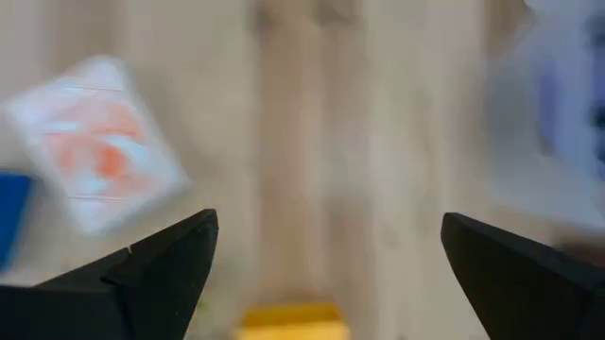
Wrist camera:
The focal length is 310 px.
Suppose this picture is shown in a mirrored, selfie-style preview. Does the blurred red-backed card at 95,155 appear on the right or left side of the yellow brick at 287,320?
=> right
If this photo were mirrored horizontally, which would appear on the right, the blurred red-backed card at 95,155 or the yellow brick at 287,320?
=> the blurred red-backed card
